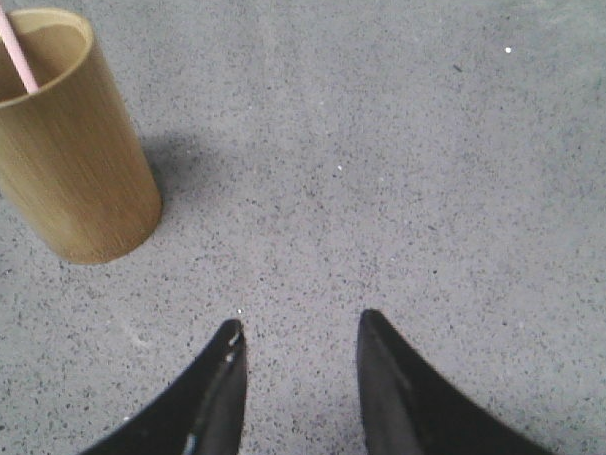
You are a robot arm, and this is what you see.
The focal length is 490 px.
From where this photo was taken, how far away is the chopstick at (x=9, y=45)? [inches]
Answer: 10.1 in
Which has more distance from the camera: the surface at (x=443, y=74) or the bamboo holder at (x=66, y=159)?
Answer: the surface at (x=443, y=74)
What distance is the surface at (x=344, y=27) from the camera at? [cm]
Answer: 47.1 cm
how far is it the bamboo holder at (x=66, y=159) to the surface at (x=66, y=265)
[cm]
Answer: 9.7 cm
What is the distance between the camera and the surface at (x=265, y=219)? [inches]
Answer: 13.2 in
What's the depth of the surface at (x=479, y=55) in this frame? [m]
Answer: 0.438 m
